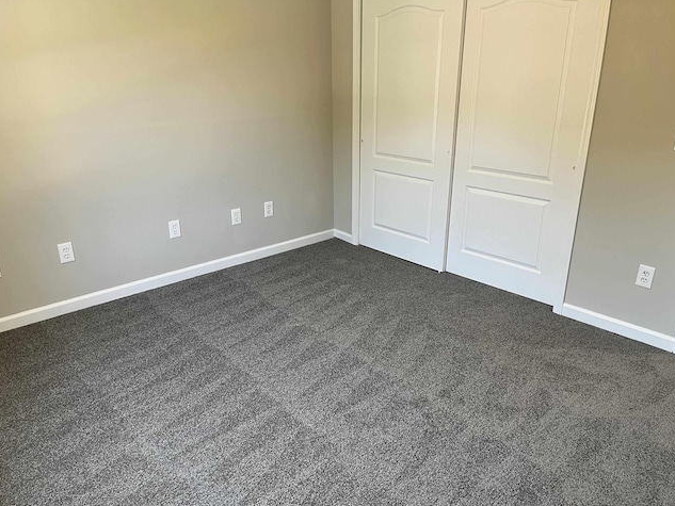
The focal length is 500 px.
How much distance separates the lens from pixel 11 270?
2.66 metres

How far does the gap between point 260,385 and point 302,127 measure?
6.85 feet

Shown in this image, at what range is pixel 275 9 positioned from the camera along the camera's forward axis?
327 cm

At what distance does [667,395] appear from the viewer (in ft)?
7.14

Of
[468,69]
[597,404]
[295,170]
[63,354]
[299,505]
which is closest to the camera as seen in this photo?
[299,505]

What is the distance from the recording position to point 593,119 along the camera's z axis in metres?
2.49

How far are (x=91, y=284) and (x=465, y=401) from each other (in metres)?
2.23

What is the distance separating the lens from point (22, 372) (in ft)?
7.69

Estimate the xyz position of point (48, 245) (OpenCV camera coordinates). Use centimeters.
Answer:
(-160, -4, 275)

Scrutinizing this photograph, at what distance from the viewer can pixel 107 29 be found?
265 centimetres

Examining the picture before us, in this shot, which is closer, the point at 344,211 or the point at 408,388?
the point at 408,388

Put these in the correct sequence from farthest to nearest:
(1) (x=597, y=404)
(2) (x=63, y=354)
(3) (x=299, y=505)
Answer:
(2) (x=63, y=354)
(1) (x=597, y=404)
(3) (x=299, y=505)

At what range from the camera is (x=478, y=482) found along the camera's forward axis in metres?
1.72

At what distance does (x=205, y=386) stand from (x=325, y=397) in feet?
1.82

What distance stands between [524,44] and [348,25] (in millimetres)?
1332

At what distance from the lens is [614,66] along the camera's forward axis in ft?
7.78

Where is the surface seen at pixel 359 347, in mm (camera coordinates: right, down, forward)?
(115, 486, 2536)

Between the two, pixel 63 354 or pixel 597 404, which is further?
pixel 63 354

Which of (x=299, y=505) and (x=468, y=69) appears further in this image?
(x=468, y=69)

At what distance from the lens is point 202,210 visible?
3.31 metres

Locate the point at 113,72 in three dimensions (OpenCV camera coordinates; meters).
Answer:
(-1.23, -0.99, 2.72)

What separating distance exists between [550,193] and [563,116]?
42cm

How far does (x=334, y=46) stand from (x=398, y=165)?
1019mm
